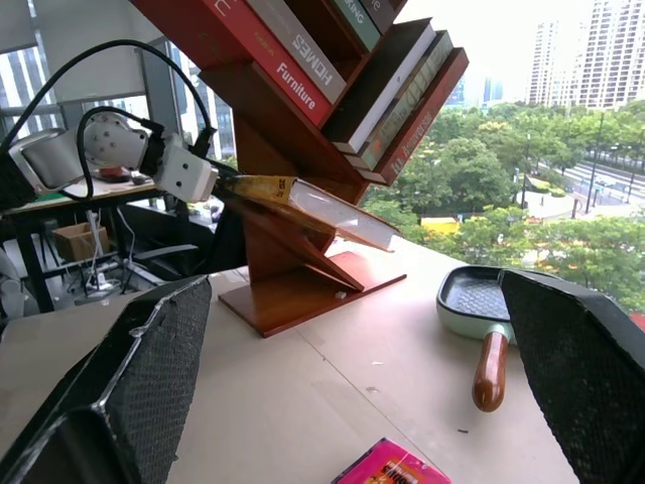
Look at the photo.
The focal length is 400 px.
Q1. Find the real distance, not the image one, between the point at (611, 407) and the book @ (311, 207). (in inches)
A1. approx. 14.9 in

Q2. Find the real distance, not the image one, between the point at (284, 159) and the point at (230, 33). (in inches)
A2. approx. 10.2 in

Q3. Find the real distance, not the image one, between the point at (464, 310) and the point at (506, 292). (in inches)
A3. approx. 16.0 in

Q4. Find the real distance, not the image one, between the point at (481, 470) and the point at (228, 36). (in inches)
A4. approx. 18.0 in

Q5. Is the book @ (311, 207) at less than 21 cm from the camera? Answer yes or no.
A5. no

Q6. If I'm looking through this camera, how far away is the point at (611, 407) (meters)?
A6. approx. 0.064 m

